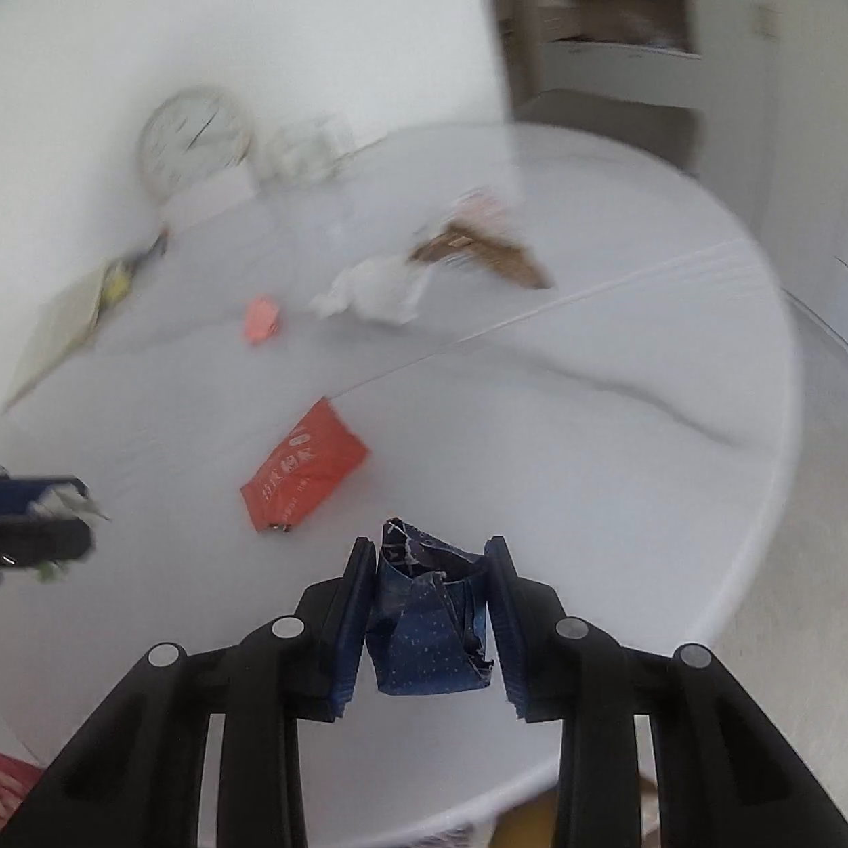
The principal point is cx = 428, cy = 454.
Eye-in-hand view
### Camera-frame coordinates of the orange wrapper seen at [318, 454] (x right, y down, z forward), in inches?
(-2.2, 0.1, 8.3)

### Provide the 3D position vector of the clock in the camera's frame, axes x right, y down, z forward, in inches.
(-18.5, -25.0, 22.7)

